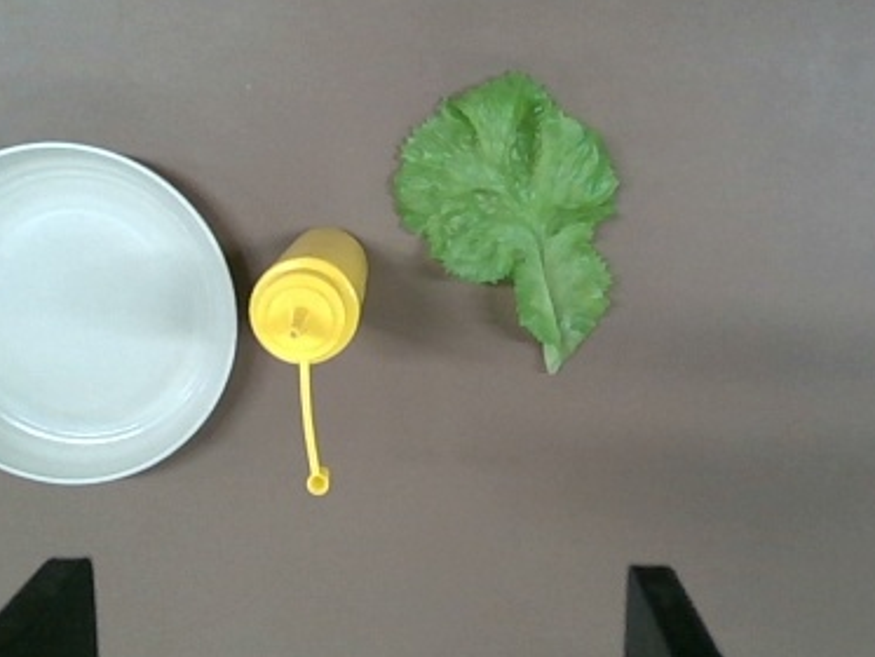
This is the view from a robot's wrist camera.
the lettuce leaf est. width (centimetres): 14.1
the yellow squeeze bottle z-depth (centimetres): 38.2
